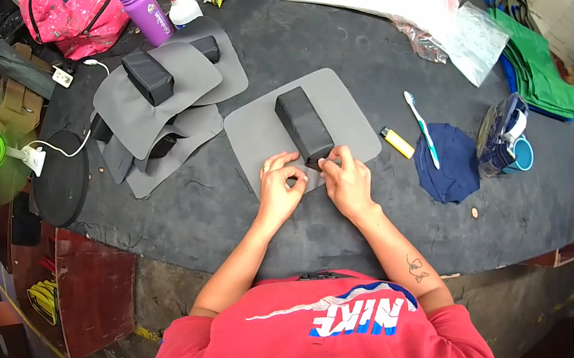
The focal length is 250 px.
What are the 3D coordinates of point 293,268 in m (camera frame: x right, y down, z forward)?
(0.014, 0.168, 0.438)

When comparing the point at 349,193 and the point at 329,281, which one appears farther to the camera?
the point at 349,193

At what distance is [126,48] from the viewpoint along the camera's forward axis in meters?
0.56

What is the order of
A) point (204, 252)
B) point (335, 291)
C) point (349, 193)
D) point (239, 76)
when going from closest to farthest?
point (335, 291)
point (349, 193)
point (204, 252)
point (239, 76)

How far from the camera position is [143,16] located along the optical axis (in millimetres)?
418

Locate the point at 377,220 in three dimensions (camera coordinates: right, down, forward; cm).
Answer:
(14.9, 7.0, 38.1)

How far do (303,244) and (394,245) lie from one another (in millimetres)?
166

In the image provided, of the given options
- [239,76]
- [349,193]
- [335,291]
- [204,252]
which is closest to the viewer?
[335,291]

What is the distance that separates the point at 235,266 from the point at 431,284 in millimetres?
322

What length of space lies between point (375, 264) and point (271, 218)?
8.91 inches

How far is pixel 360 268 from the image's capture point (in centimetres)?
42.8

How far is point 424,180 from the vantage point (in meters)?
0.45

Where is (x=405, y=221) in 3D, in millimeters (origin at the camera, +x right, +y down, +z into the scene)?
(235, 88, 443)

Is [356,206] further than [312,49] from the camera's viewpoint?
No

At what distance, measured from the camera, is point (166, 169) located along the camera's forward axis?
48.0 centimetres

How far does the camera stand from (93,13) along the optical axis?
1.328 ft

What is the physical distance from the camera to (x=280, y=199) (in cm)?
39.2

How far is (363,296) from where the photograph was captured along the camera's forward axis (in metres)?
0.25

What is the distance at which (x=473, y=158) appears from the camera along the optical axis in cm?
43.6

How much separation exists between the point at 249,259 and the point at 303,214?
0.450ft

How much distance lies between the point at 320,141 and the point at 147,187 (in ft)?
1.24

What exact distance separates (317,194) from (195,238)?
256mm

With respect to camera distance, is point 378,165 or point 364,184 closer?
point 364,184
